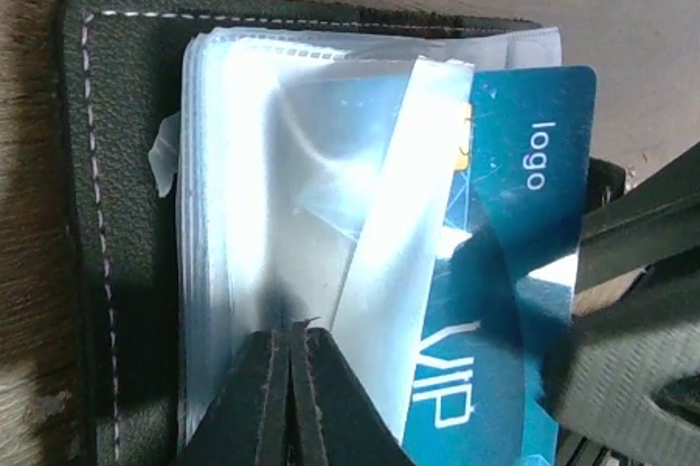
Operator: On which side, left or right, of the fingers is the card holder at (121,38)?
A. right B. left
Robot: B
